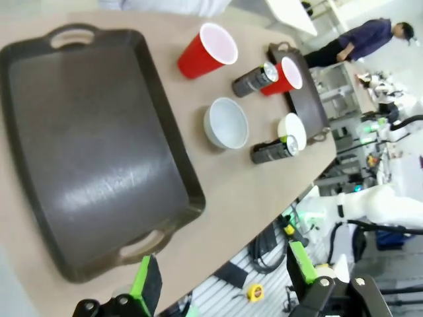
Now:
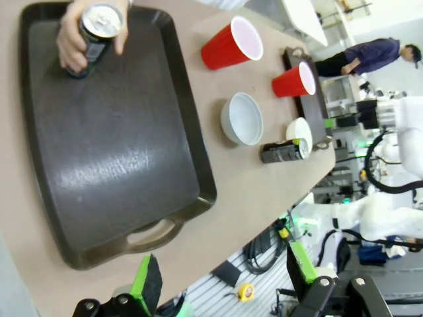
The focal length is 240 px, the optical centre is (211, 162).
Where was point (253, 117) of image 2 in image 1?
[237, 121]
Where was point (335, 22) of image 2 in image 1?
[325, 10]
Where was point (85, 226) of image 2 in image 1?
[79, 243]
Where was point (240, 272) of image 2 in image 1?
[247, 273]
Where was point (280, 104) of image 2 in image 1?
[269, 102]
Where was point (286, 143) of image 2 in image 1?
[274, 142]
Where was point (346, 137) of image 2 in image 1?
[350, 125]
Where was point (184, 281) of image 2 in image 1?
[181, 287]
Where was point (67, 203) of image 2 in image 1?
[60, 223]
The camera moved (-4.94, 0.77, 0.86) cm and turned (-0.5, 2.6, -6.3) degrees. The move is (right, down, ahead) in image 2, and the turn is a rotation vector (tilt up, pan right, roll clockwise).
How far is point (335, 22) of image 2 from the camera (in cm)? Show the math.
Match in image 1: (325, 10)
Lens distortion: too large to triangulate
Depth by eye ≈ 306.8 cm
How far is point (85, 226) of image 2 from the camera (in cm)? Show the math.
Match in image 1: (79, 243)
Lens distortion: too large to triangulate
Depth by eye ≈ 28.8 cm
